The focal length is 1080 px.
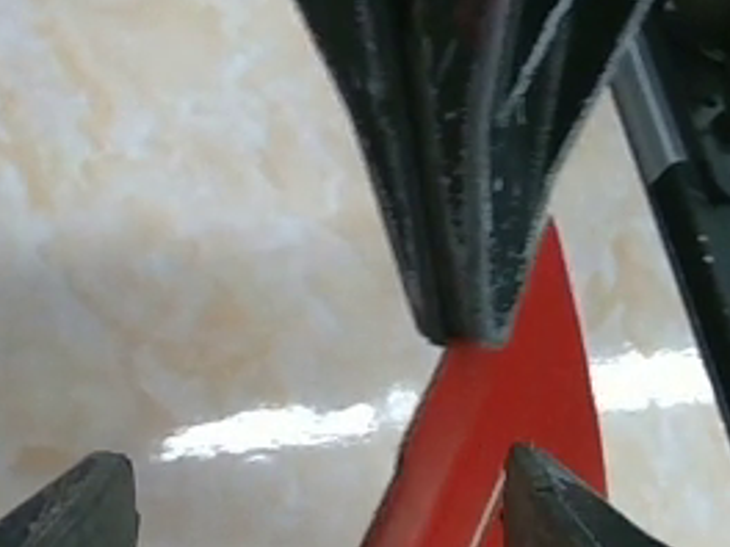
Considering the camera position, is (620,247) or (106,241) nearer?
(106,241)

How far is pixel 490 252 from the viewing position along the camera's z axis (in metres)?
0.157

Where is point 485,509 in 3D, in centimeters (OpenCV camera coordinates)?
(2.0, 4.0, 18.0)

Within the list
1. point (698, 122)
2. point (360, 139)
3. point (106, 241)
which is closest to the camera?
point (360, 139)

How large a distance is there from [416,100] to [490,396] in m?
0.054

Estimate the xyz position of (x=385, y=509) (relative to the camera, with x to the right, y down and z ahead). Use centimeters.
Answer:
(0.3, 3.6, 16.5)

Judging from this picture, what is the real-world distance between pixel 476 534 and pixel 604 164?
336mm

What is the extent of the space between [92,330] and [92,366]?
13 mm

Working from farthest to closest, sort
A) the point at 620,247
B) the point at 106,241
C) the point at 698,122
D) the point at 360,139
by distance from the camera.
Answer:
the point at 698,122 > the point at 620,247 > the point at 106,241 > the point at 360,139

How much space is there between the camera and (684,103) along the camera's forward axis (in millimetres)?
513

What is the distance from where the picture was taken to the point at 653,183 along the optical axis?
0.514m

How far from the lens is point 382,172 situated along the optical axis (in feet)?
0.505

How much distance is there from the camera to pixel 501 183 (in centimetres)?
15.7

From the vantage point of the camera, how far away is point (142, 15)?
1.414 ft

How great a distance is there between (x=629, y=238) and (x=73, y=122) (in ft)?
0.786

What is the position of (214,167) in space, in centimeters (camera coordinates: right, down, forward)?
(-5.8, -4.0, 41.2)

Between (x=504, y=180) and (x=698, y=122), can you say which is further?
(x=698, y=122)

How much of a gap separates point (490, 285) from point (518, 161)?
19 mm

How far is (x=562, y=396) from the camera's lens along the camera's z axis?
0.190 meters

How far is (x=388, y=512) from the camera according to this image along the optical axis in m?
0.165

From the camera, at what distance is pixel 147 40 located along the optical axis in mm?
427
